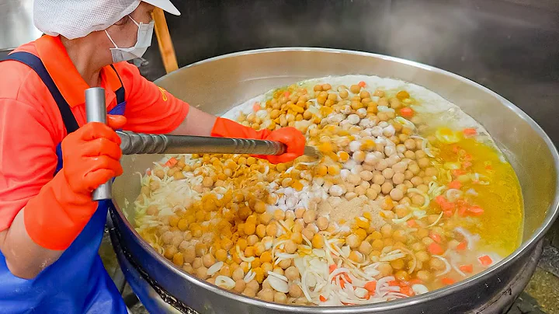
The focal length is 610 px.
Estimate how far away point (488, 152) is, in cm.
185.5
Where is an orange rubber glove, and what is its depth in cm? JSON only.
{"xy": [74, 184], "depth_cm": 111.1}
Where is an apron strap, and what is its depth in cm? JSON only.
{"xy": [50, 85], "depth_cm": 129.1}
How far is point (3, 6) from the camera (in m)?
2.149
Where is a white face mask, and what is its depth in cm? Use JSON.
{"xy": [137, 47], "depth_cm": 136.6}
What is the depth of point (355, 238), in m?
1.613
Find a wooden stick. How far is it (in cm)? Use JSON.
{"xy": [164, 41], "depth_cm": 193.1}
